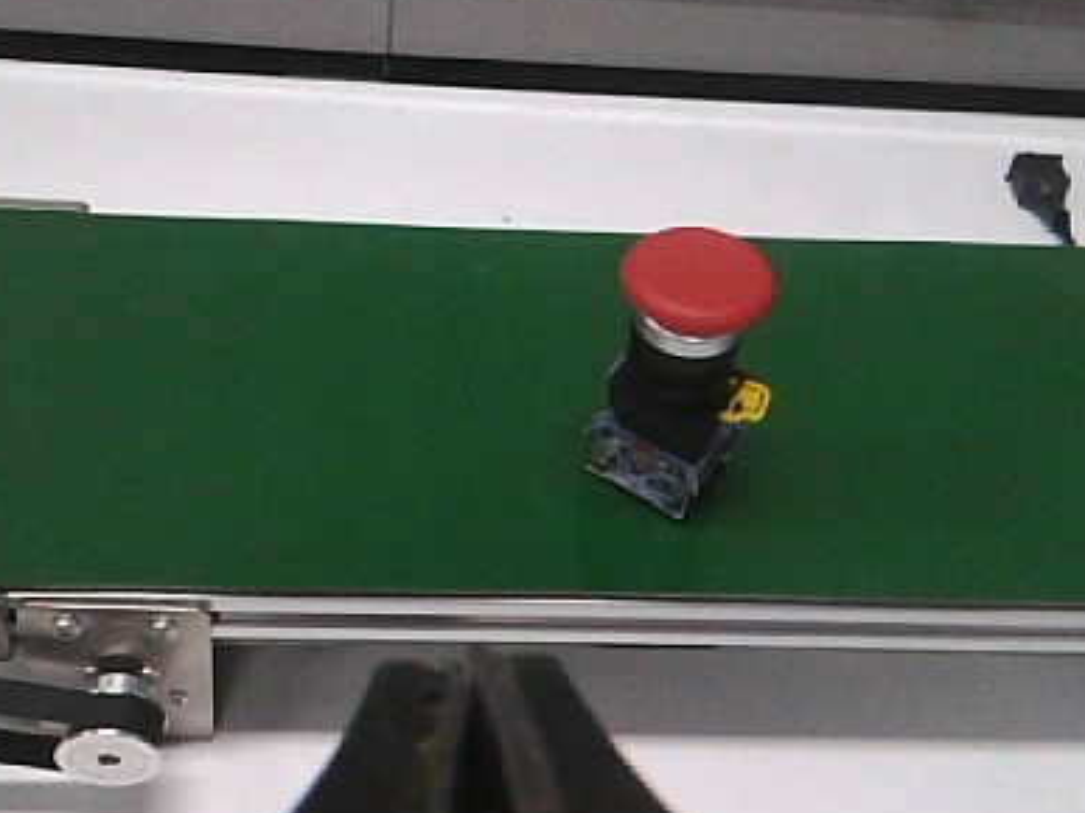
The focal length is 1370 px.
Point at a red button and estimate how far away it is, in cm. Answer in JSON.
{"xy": [702, 284], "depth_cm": 33.6}
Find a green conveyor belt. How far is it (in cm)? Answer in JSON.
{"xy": [29, 396], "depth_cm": 39.7}
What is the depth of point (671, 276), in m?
0.338
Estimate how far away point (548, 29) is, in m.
0.623
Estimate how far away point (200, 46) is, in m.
0.629
